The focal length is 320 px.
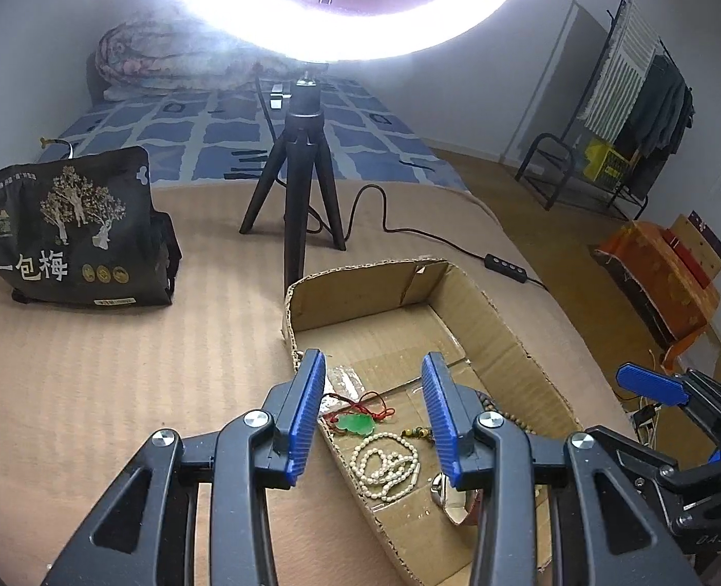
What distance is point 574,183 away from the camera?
194.4 centimetres

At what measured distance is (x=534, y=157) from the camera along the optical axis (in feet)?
6.118

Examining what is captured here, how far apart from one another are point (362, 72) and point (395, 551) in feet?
5.425

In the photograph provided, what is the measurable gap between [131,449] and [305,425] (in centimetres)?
19.2

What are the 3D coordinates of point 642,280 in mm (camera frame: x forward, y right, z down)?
(1095, 1380, -45)

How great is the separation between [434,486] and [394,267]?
0.185 meters

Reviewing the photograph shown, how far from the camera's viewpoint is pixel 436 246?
0.422 meters

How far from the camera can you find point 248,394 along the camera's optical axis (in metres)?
0.230

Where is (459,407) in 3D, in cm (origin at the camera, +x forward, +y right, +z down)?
(8.7, 2.9, 3.4)

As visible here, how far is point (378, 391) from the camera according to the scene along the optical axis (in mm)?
252

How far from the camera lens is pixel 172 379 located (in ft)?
0.715

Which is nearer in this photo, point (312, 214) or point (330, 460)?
point (330, 460)

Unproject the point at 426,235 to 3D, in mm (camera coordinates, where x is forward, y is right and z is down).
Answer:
(428, 91, -79)

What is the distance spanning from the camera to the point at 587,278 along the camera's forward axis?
1.178 m

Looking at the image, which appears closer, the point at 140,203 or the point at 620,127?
the point at 140,203

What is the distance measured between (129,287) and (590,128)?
2110mm

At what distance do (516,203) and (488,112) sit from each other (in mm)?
633

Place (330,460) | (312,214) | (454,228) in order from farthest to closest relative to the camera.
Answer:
(454,228) > (312,214) > (330,460)

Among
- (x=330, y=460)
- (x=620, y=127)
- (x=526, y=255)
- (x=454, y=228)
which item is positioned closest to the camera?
(x=330, y=460)

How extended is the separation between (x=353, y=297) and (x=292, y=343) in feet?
0.295

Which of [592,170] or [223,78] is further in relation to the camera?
[592,170]

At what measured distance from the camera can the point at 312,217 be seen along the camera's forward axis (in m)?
0.400

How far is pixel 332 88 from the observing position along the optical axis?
1.003m
